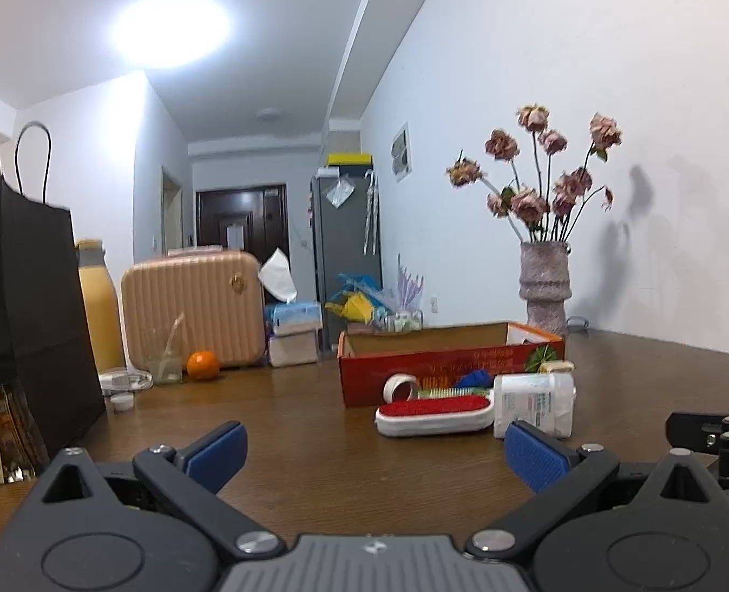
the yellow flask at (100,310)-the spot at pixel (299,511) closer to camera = the spot at pixel (299,511)
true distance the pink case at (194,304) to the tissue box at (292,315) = 202 millimetres
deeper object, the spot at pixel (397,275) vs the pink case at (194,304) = the spot at pixel (397,275)
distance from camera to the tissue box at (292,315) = 810 millimetres
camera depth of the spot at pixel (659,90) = 663 millimetres
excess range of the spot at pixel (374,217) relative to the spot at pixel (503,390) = 3093 millimetres
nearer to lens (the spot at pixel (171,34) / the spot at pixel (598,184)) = the spot at pixel (598,184)
